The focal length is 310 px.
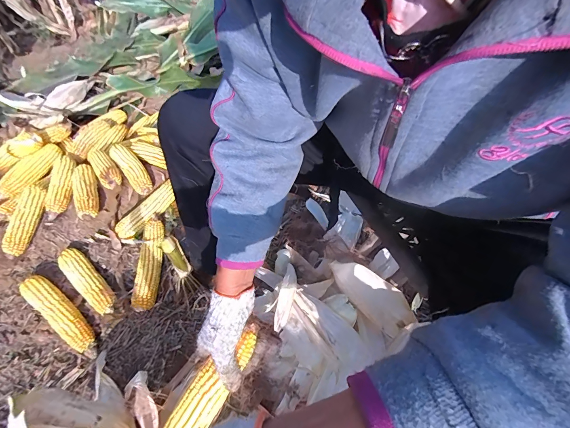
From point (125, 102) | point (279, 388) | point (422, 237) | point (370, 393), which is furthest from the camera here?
point (125, 102)

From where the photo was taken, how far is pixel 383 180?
0.940 ft

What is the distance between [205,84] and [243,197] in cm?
92.0

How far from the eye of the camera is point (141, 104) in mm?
1266

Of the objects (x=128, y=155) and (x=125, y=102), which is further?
(x=125, y=102)

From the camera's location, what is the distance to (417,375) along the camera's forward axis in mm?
161

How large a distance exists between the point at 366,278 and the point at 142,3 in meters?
1.678

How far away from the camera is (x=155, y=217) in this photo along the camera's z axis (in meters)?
0.795

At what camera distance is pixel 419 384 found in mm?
155

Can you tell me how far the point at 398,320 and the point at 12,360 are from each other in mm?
830

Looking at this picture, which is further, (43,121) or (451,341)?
(43,121)

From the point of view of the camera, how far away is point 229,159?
37.5cm

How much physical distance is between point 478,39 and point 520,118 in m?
0.053

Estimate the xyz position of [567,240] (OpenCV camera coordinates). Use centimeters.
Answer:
(15.9, 1.5, 17.6)

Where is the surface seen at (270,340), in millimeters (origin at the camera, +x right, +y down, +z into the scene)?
(-20, 175, 433)

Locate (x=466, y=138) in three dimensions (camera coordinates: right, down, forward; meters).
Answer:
(0.112, -0.047, 0.192)

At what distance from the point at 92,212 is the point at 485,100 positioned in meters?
0.809

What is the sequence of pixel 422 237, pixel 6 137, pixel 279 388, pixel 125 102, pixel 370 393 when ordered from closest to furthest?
pixel 370 393 → pixel 422 237 → pixel 279 388 → pixel 6 137 → pixel 125 102

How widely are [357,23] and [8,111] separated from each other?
4.432ft

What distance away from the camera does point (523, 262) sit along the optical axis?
0.290 m

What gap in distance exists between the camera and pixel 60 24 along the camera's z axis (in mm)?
1863

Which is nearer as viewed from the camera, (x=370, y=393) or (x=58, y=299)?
(x=370, y=393)

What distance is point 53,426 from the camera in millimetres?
344
